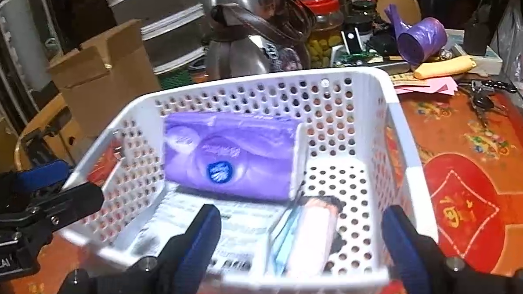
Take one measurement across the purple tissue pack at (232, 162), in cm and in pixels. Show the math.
Physical size ≈ 7.1 cm
Endpoints: (230, 197), (236, 113)
Apparent size = √((236 - 230)² + (197 - 113)²) = 84 px
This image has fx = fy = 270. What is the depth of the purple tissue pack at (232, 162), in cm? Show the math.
Depth = focal length · physical size / apparent size = 270 · 7.1 / 84 = 22.8 cm
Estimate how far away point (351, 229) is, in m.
0.25
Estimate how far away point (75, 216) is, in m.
0.11
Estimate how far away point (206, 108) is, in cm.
30.7
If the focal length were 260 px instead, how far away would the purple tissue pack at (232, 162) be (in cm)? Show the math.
Depth = focal length · physical size / apparent size = 260 · 7.1 / 84 = 22.0 cm
